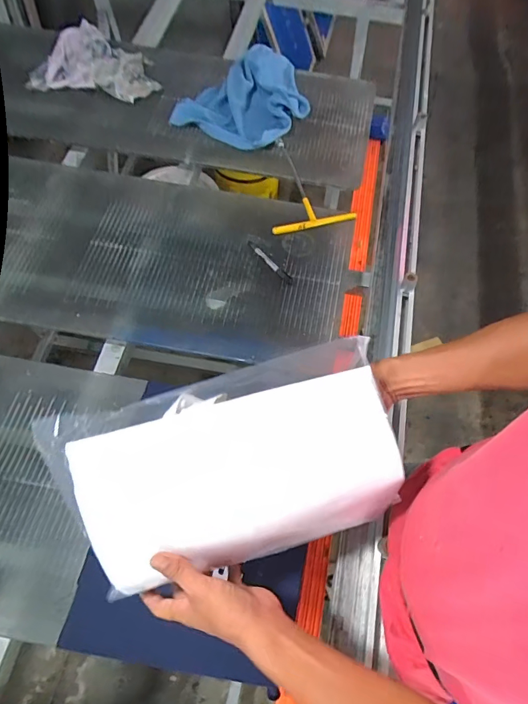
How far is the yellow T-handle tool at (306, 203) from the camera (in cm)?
91.1
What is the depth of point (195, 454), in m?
0.41
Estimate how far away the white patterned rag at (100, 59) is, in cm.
105.9
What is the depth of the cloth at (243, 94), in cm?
103.6
